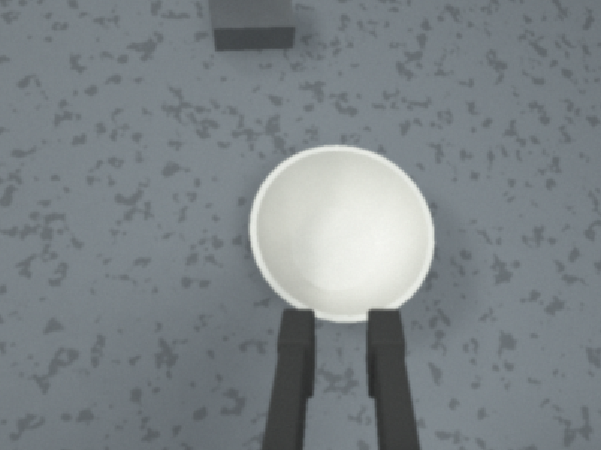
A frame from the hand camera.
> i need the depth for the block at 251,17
28.6 cm
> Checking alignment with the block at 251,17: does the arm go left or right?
left
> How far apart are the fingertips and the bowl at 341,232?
13.4 cm
